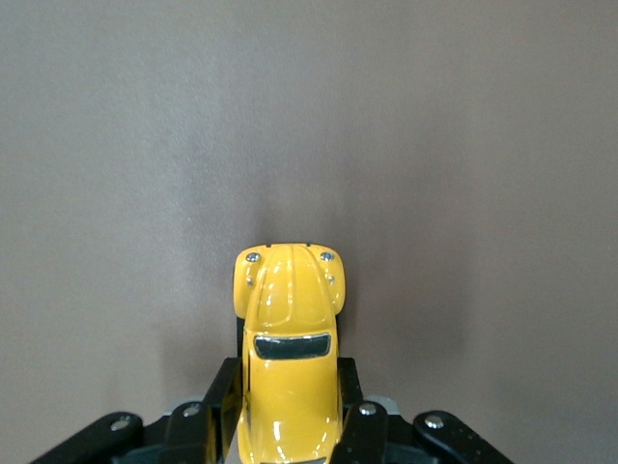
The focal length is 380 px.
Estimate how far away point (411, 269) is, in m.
0.177
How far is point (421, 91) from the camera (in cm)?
17.3
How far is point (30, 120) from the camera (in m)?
0.159
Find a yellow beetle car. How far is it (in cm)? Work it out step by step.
Position in the image: (288, 284)
Edges: (241, 353), (338, 353)
Size in the image = 338 - 241 = 97 px
Real size ~ 3.8 cm
Depth = focal length * real size / size in the image = 380 * 3.8 / 97 = 14.9 cm
